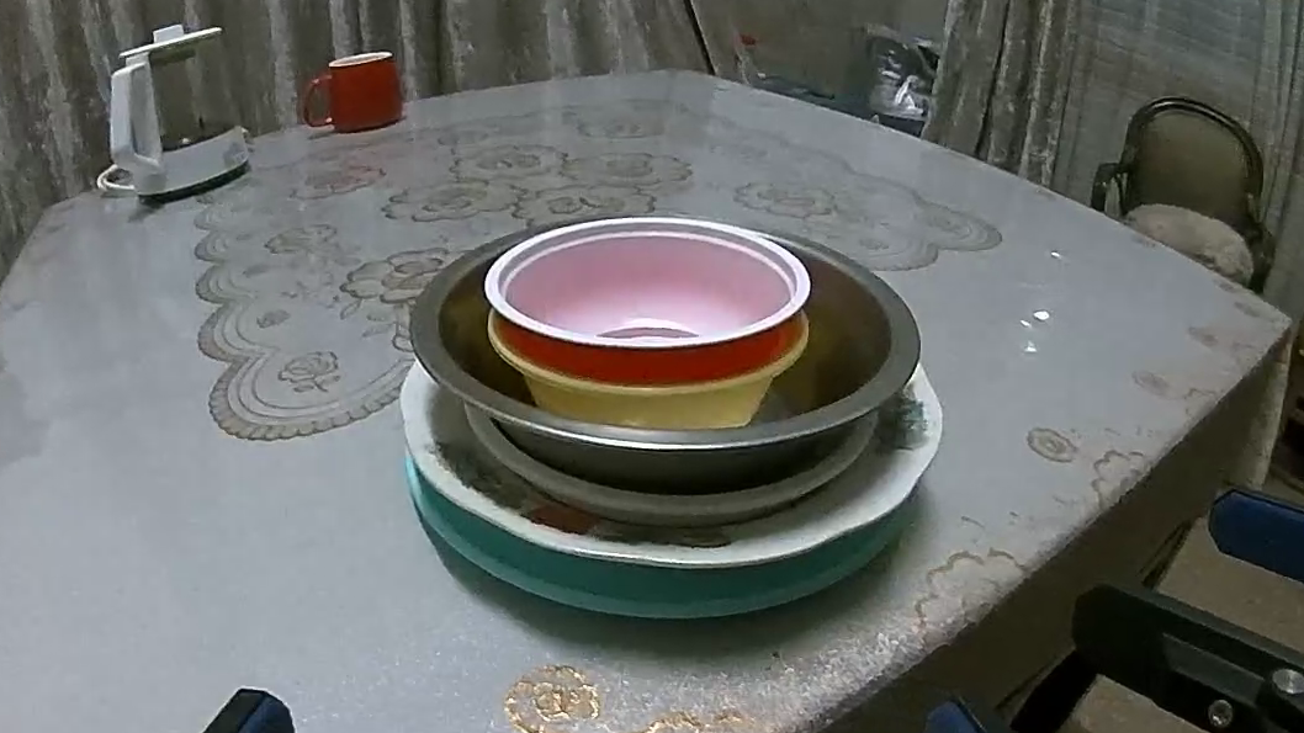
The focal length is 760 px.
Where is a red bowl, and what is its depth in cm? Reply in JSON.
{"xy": [663, 364], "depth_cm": 23.1}
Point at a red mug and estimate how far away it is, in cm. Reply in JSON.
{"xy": [362, 85], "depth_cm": 77.3}
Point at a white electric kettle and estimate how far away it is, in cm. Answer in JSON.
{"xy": [170, 147], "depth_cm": 62.8}
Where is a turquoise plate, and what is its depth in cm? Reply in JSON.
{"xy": [574, 580], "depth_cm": 22.5}
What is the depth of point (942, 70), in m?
2.278
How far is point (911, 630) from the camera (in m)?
0.233
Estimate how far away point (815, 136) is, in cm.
74.6
